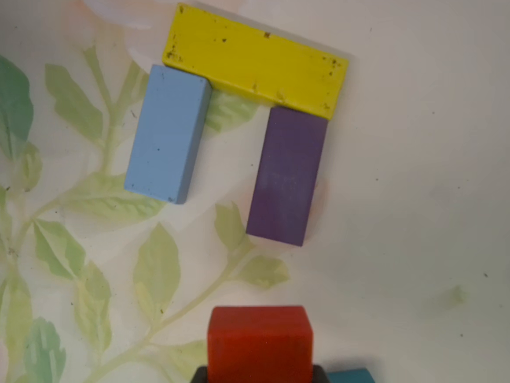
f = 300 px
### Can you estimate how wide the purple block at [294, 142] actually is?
roughly 0.030 m

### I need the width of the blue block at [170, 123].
roughly 0.032 m

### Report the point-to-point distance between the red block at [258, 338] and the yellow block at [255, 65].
roughly 0.121 m

